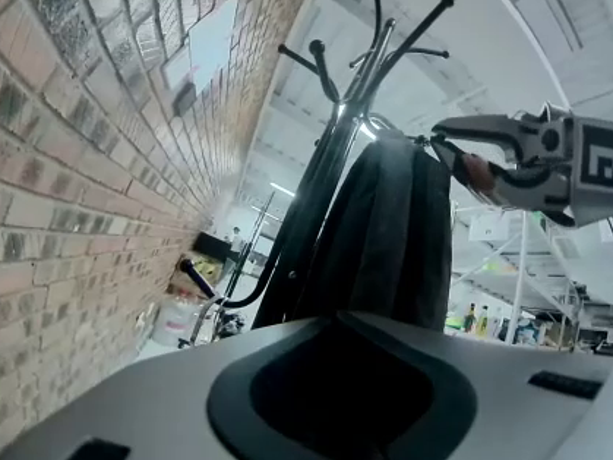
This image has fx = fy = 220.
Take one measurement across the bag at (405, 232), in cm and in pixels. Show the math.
Real span ~ 11.4 cm
Edge pixels: (327, 225), (451, 236)
Span in pixels = sqrt((451 - 327)**2 + (236 - 225)**2) = 124 px
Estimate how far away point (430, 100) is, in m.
1.838
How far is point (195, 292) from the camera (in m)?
1.752
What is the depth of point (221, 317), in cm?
215.0
